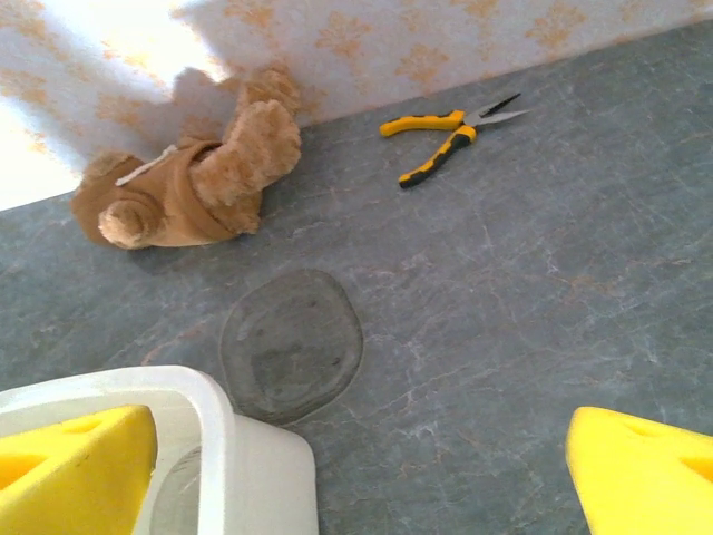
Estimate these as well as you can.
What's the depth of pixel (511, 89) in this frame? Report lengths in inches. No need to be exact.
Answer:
19 in
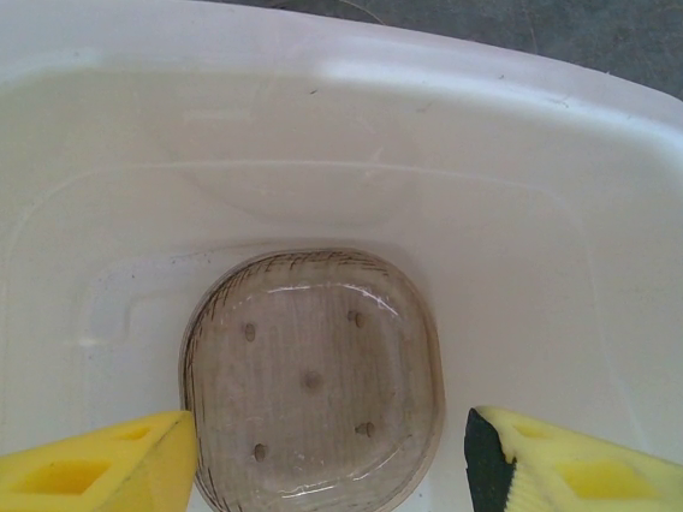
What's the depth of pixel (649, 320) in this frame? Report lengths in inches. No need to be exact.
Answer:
7 in
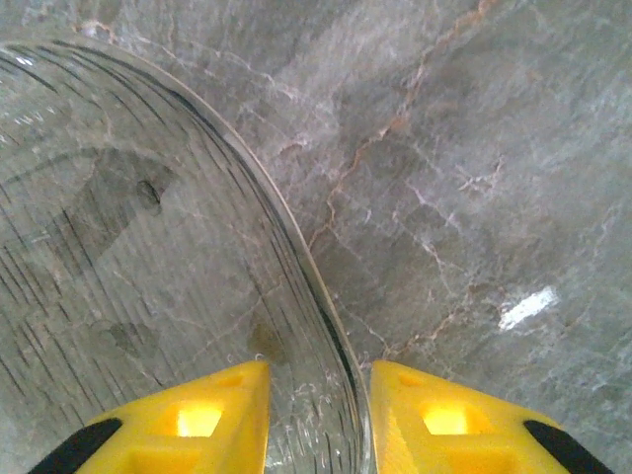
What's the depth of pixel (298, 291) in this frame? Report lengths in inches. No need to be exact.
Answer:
4 in
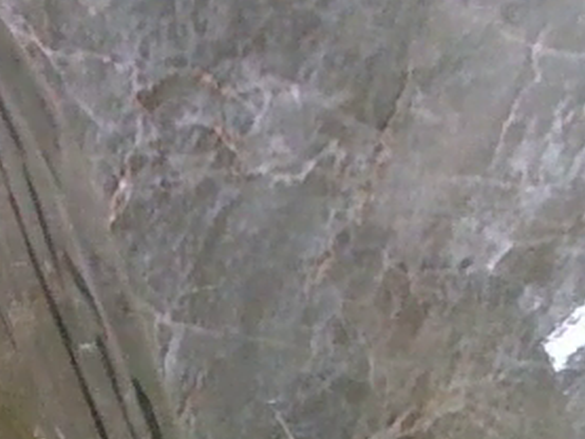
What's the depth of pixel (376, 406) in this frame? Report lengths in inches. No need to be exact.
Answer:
3 in
